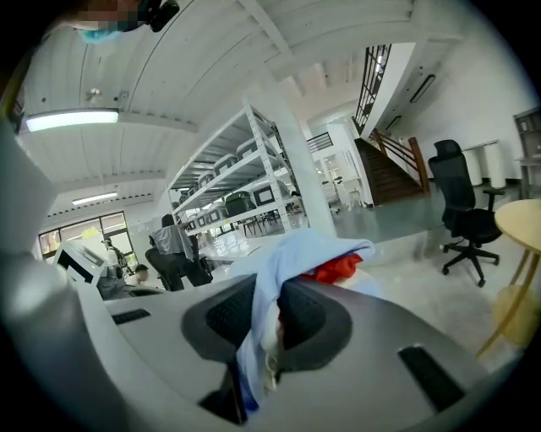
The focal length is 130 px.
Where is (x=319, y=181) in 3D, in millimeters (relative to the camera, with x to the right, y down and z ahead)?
(461, -313, 1166)

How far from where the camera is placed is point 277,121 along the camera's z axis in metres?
1.205

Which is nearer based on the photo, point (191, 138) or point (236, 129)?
point (236, 129)

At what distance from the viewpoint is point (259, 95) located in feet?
4.643

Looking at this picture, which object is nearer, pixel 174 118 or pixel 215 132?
pixel 215 132

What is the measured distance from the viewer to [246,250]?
4.606 feet

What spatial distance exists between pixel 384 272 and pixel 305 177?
4.270ft

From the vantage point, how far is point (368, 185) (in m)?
2.429

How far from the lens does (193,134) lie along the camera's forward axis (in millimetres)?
1942

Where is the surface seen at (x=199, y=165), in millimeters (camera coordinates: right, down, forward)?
(-967, -658, 1537)

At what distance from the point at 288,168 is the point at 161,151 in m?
2.744

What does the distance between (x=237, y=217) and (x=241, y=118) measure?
0.884 meters

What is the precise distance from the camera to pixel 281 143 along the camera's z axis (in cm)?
128.8

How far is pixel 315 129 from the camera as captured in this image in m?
5.807

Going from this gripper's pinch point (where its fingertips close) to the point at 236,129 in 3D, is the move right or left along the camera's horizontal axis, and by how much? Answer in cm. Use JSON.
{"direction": "left", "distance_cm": 33.7}

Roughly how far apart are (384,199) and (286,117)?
111.48 inches

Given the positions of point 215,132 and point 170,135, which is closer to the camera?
point 215,132

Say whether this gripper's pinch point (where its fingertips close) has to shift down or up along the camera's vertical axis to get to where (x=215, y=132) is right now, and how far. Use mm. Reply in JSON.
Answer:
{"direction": "up", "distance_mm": 826}

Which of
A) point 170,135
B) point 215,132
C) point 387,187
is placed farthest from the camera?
point 387,187

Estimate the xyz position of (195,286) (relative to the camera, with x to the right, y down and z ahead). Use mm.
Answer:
(-766, 735, 1079)

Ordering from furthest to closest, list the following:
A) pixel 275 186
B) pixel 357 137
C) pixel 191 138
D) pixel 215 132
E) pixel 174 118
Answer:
pixel 357 137 > pixel 191 138 > pixel 174 118 > pixel 215 132 > pixel 275 186

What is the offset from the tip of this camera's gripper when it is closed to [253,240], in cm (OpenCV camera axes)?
(-24.5, 32.0, 163.6)

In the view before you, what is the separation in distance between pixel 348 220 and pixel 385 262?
1.210 metres

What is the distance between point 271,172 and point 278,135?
779 millimetres

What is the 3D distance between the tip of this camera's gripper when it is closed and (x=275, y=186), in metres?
0.823

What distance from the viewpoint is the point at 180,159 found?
245.0 centimetres

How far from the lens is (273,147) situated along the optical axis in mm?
1076
